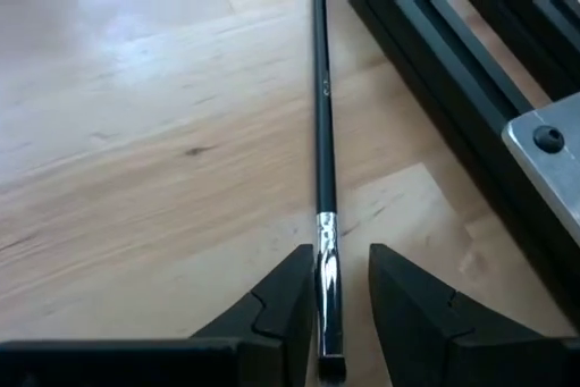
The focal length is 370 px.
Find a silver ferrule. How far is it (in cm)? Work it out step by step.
Location: (330, 347)
Endpoints: (326, 212), (331, 355)
Size in the image = √((331 − 326)² + (355 − 212)²) = 143 px
Physical size ≈ 4.2 cm
Distance = focal length × physical size / size in the image = 370 × 4.2 / 143 = 10.9 cm
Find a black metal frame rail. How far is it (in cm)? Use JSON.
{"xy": [471, 100], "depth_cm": 12.2}
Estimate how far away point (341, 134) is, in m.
0.14
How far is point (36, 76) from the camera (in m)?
0.14
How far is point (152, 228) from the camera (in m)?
0.12
